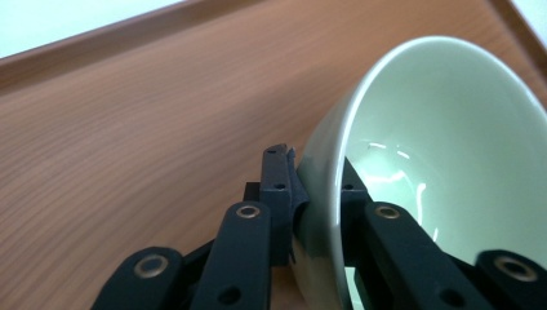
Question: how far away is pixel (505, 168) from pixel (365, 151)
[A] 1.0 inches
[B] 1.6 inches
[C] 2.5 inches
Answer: C

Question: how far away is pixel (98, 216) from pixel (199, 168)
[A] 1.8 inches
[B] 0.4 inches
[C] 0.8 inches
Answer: A

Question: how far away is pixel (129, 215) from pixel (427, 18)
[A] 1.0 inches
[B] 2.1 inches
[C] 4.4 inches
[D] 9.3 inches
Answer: D

